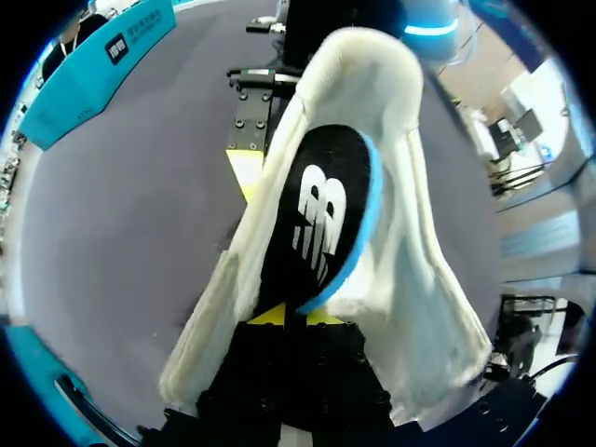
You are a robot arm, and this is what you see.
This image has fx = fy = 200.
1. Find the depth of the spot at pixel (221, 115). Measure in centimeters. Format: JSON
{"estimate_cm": 16.4}
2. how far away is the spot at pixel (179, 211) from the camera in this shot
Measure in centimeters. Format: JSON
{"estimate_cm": 14.2}
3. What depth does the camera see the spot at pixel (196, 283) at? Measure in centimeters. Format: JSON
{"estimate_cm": 13.3}
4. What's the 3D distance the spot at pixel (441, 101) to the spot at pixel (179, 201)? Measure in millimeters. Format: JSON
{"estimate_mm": 435}
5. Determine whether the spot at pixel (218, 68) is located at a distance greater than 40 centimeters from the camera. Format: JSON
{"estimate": false}
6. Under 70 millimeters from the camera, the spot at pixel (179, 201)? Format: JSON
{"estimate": false}
